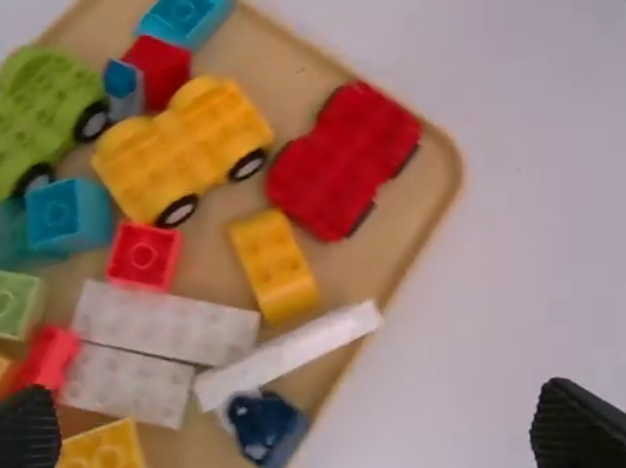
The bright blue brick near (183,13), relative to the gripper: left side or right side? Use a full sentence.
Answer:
Relative to the end effector, the bright blue brick near (183,13) falls on the left.
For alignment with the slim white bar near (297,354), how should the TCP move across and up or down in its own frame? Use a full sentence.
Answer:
To line the gripper up with the slim white bar near (297,354) in its own frame, it should move 0.1 cm right and 10.2 cm down.
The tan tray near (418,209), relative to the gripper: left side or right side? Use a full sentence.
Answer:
Relative to the end effector, the tan tray near (418,209) falls on the right.
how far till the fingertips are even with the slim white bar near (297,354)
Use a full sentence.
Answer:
The approach depth from the fingertips to the slim white bar near (297,354) is about 13.6 cm.
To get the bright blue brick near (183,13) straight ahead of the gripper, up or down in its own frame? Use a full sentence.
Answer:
In gripper coordinates, the vertical direction toward the bright blue brick near (183,13) is up.
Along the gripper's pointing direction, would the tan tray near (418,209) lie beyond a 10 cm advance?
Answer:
Yes
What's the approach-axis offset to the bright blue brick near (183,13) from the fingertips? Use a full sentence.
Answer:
Counting only the direction the gripper points, the bright blue brick near (183,13) is ahead of the jaw tips by 28.8 cm.
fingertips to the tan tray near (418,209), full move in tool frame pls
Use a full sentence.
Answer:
Using the gripper's own axes, the move from the fingertips to the tan tray near (418,209) is 7.5 cm right, 6.9 cm down and 23.0 cm forward.
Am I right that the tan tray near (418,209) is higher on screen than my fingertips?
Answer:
Yes.
